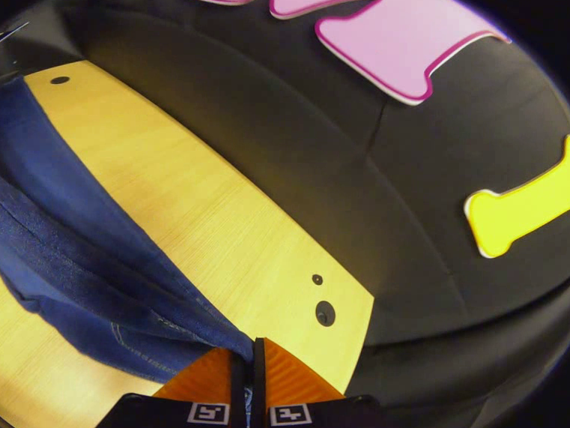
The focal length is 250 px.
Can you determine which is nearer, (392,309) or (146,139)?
(146,139)

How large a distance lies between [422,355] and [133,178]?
835 millimetres

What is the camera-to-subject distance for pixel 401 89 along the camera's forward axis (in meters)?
0.18

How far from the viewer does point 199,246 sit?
286 mm

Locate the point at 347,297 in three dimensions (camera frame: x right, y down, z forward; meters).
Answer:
(0.127, 0.179, 0.431)

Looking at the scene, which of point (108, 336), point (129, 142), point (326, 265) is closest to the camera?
point (108, 336)

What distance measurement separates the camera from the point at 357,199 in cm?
31.5

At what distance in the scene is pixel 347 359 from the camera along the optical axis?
1.158 feet

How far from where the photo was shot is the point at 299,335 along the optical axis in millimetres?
316

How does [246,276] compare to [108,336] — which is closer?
[108,336]

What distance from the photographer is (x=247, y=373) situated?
88 millimetres

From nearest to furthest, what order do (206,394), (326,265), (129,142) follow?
(206,394) < (129,142) < (326,265)

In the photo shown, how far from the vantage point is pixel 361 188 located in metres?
0.30

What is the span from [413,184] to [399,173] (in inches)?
0.91

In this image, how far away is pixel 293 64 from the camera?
206 millimetres

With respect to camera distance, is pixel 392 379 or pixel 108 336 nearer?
pixel 108 336

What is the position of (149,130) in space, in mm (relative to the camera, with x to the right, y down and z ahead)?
(-218, -166, 333)

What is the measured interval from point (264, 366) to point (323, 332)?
300 mm

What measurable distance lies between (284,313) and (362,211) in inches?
7.86

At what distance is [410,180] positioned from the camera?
0.827ft

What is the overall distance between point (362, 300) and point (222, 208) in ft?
1.17

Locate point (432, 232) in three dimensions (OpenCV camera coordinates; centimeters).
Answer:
(20.9, 2.4, 29.0)

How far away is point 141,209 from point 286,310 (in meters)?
0.26
